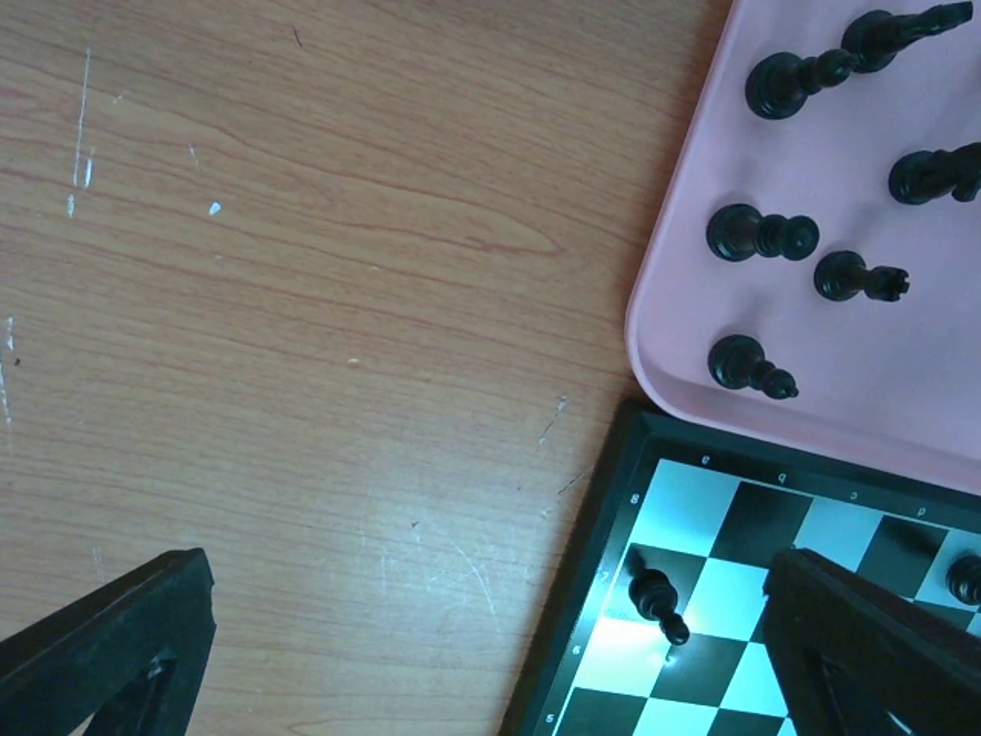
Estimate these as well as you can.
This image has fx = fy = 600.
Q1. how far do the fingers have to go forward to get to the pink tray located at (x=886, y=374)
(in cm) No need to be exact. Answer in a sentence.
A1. The forward distance from the fingertips along the gripper's pointing direction to the pink tray located at (x=886, y=374) is 13 centimetres.

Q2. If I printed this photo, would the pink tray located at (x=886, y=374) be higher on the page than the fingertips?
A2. Yes.

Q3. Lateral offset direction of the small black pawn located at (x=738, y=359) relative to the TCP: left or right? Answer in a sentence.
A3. The lateral correction needed for the small black pawn located at (x=738, y=359) is to the right.

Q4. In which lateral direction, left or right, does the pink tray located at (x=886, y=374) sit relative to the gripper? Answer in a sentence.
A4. To bring the tool in line with the pink tray located at (x=886, y=374), nudge it right.

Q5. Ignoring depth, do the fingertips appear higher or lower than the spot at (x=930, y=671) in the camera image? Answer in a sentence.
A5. The fingertips are higher in the camera image.

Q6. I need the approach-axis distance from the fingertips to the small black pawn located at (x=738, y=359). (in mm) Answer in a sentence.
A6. Ignoring sideways offset, the small black pawn located at (x=738, y=359) is ahead of the fingertips along the gripper's pointing direction by 118 millimetres.

